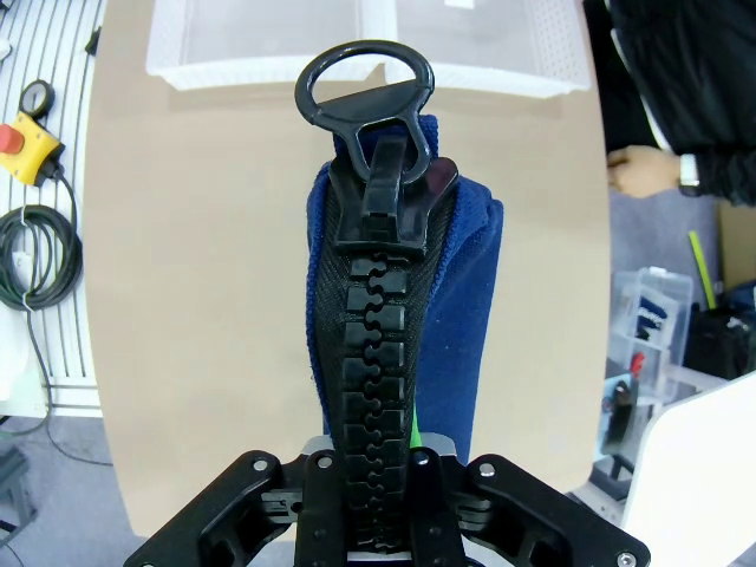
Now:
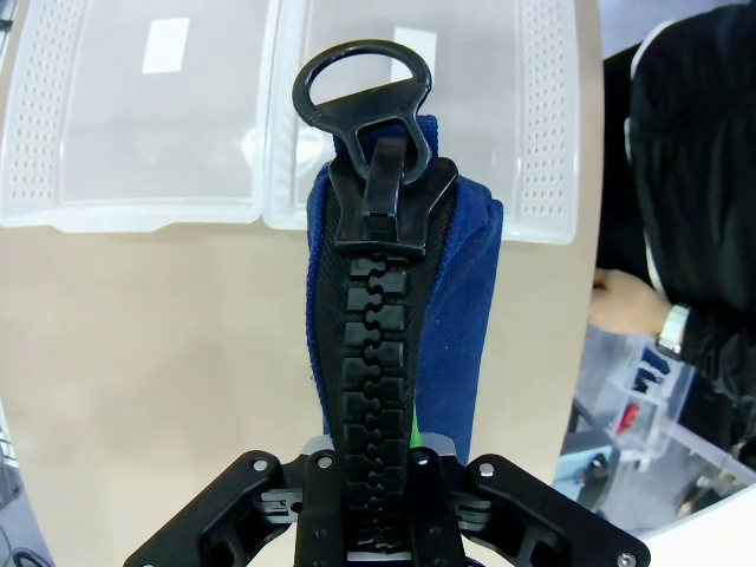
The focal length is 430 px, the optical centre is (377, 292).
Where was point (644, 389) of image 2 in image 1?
[646, 336]
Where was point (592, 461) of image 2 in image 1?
[616, 388]
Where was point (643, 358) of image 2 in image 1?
[640, 305]
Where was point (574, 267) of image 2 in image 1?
[589, 126]
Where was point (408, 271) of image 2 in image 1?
on the gripper
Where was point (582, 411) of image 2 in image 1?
hidden
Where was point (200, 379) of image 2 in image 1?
hidden
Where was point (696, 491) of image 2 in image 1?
hidden
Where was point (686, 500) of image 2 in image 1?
hidden
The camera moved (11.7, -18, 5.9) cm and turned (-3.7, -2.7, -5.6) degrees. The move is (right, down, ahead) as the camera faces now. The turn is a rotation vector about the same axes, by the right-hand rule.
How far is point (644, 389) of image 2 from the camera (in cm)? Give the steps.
In image 1: (646, 336)
Lens distortion: too large to triangulate
Estimated depth ~ 140.3 cm
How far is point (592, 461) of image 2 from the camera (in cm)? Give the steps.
In image 1: (616, 388)
Lens distortion: too large to triangulate
Estimated depth ~ 97.5 cm
